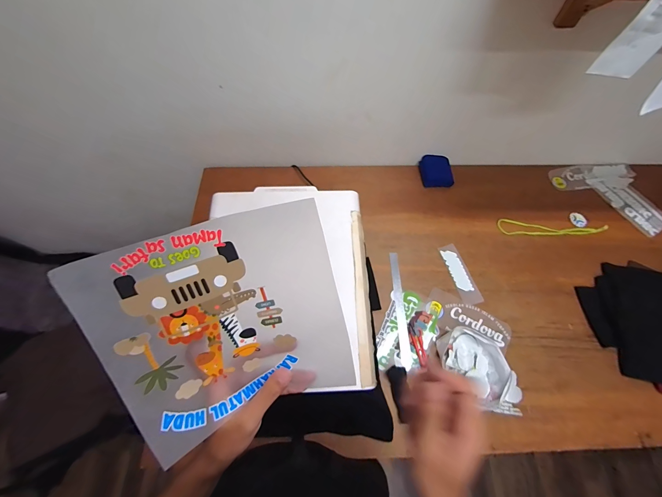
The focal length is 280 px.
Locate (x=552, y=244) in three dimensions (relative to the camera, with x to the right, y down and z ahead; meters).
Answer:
(0.740, -0.014, 0.942)

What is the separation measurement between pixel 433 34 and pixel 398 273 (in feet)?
2.27

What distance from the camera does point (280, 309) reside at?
0.919 feet

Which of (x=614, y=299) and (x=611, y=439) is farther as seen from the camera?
(x=614, y=299)

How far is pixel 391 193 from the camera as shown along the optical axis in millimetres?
1038

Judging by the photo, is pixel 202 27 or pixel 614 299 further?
pixel 614 299

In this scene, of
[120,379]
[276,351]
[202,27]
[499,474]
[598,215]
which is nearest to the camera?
[120,379]

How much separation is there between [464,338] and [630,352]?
457mm

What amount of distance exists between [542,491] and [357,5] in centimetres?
206.0

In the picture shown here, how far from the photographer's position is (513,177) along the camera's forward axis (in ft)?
3.52

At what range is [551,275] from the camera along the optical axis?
0.88 metres

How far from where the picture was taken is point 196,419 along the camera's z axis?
0.27m

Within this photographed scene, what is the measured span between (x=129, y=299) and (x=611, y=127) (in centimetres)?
149.9

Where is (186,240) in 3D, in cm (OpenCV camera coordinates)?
(-12.1, -0.7, 23.7)

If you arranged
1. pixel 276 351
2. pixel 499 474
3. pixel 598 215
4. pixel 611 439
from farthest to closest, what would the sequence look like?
pixel 499 474 > pixel 598 215 > pixel 611 439 > pixel 276 351

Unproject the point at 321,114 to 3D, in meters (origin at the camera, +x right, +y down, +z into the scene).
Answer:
(-0.033, -0.443, 0.936)

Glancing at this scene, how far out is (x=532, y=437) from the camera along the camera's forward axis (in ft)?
2.33

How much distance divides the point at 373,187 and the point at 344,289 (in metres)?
0.52

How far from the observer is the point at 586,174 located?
3.583 feet

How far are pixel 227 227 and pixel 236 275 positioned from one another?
0.05m

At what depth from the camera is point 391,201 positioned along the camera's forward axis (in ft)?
3.35

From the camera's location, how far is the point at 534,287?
87.0 cm
